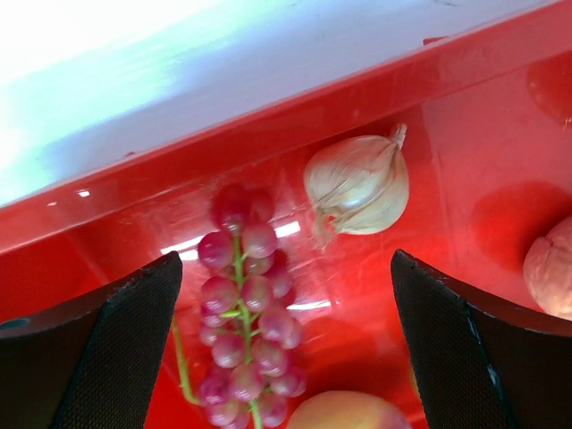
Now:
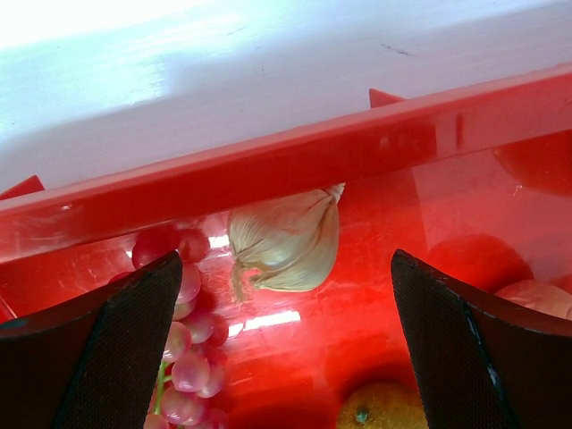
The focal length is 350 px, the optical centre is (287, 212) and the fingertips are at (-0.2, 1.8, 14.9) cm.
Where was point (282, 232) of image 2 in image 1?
[363, 171]
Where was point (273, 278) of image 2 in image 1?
[355, 216]
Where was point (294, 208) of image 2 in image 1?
[368, 152]
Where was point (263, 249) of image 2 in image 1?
[346, 189]
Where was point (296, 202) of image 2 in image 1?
[368, 147]
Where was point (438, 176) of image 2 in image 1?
[489, 116]
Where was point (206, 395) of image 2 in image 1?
[289, 346]
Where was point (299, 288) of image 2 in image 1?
[378, 225]
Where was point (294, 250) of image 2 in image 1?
[375, 186]
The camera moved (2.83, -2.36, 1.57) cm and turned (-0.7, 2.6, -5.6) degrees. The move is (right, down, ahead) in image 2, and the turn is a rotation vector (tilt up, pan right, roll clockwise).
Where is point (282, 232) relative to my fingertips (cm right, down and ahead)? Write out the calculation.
Same point in image 1: (363, 171)
Lens distortion: small
Corrected for the turn = (363, 171) rotated by (0.7, -2.6, 5.6) degrees = (350, 174)
Disparity in x = 350 - 282 = 68 px
Pixels from centre = 350 - 287 = 63 px
Depth = (focal length * move right - pixels from centre * move ahead) / disparity = (350 * 2.83 - 63 * 1.57) / 68 = (990.5 - 98.91) / 68 = 891.59 / 68 = 13.1 cm
Right of the camera = (x - centre x) * depth / focal length = (282 - 287) * 13.1 / 350 = -0.2 cm
Down from the camera = (y - centre y) * depth / focal length = (232 - 212) * 13.1 / 350 = 0.7 cm
Offset = (right, down, depth) - fingertips = (-0.2, 0.7, 13.1) - (-0.2, 1.8, 14.9) = (0.0, -1.1, -1.8) cm
Is that point where the fingertips would close? no
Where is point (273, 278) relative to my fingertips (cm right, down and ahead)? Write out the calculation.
Same point in image 1: (355, 216)
Lens distortion: small
Corrected for the turn = (355, 216) rotated by (0.7, -2.6, 5.6) degrees = (338, 218)
Disparity in x = 338 - 273 = 65 px
Pixels from centre = 338 - 287 = 51 px
Depth = (focal length * move right - pixels from centre * move ahead) / disparity = (350 * 2.83 - 51 * 1.57) / 65 = (990.5 - 80.07) / 65 = 910.43 / 65 = 14.0 cm
Right of the camera = (x - centre x) * depth / focal length = (273 - 287) * 14.0 / 350 = -0.6 cm
Down from the camera = (y - centre y) * depth / focal length = (278 - 212) * 14.0 / 350 = 2.6 cm
Offset = (right, down, depth) - fingertips = (-0.6, 2.6, 14.0) - (-0.2, 1.8, 14.9) = (-0.4, 0.8, -0.9) cm
Is that point where the fingertips would close? yes
